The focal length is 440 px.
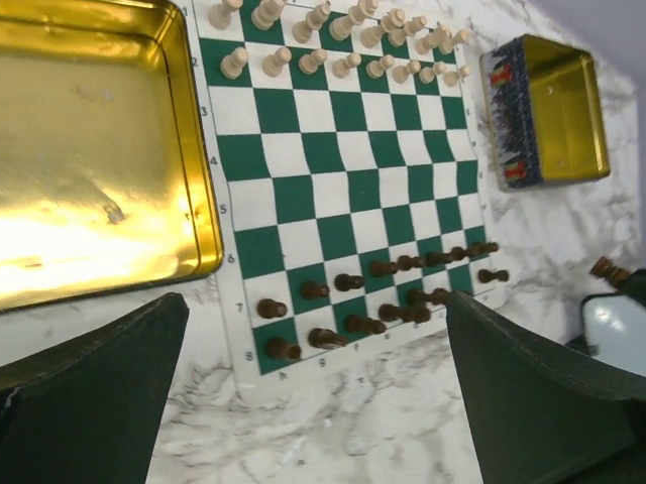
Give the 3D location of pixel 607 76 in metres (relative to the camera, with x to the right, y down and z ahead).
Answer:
(0.472, -0.276, 0.709)

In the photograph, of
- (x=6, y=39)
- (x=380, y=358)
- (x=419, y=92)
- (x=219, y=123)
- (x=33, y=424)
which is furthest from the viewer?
(x=419, y=92)

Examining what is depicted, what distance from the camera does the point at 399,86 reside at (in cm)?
43.8

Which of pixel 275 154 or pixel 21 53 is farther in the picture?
pixel 275 154

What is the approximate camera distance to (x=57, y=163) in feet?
0.887

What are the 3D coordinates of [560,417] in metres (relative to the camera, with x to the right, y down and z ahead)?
(0.041, 0.031, 0.074)

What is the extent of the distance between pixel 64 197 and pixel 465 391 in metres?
0.257

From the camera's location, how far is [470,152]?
48.6 centimetres

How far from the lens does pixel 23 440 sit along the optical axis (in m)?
0.072

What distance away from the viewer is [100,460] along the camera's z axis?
95mm

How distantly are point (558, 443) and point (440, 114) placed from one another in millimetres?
438

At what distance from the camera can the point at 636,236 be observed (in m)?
0.713

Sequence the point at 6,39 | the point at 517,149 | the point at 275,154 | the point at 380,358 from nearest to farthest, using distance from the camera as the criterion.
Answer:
the point at 6,39 < the point at 275,154 < the point at 380,358 < the point at 517,149

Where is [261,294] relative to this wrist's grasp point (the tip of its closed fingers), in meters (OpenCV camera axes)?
(-0.044, 0.020, 0.189)

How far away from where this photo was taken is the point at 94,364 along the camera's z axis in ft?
0.302

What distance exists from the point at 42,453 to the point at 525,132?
0.511m

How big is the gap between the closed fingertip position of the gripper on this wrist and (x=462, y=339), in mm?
50

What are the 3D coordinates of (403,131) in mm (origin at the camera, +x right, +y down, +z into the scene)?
(80, -110, 435)

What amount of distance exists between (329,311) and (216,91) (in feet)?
0.643

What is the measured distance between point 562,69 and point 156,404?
65.2 centimetres

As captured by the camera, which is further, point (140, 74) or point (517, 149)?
point (517, 149)

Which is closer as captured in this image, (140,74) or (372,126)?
(140,74)

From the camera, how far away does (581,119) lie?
578mm

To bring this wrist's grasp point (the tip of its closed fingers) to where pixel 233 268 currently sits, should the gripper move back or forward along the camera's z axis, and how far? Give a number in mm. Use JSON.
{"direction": "forward", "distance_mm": 179}

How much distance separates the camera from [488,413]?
108mm

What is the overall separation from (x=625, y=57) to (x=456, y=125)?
45.1 centimetres

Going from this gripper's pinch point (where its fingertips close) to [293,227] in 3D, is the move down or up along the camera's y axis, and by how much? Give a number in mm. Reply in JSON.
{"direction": "up", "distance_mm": 32}
